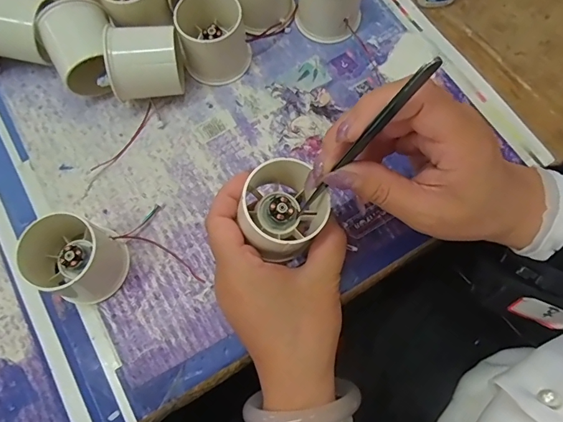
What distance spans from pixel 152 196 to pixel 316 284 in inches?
6.03

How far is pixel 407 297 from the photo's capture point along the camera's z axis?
31.3 centimetres

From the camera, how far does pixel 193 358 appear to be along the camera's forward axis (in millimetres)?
286

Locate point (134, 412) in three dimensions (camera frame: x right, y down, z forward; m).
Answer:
(-0.098, 0.135, 0.277)

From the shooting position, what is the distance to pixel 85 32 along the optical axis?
0.31m

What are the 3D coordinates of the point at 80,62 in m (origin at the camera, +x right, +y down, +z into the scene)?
(-0.148, -0.109, 0.305)

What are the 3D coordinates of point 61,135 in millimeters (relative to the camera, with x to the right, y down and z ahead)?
(-180, -62, 340)

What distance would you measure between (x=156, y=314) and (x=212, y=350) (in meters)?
0.05

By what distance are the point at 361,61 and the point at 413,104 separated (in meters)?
0.19

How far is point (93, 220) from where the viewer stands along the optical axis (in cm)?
31.7

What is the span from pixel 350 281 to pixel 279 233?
0.07 m

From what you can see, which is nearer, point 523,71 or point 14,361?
point 14,361

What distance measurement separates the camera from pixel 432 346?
0.30 m

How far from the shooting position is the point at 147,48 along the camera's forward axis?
0.31 metres

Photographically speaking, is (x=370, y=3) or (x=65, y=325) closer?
(x=65, y=325)

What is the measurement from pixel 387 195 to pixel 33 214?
0.881 ft

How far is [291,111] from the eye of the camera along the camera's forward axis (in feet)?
1.12

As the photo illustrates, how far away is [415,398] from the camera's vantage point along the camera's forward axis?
0.918ft

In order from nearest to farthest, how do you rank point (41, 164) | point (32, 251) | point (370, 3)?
point (32, 251)
point (41, 164)
point (370, 3)

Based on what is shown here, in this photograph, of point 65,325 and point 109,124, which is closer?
point 65,325

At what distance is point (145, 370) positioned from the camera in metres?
0.28

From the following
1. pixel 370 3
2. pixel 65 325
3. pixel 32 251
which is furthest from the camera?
pixel 370 3

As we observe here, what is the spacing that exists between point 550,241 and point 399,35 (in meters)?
0.21
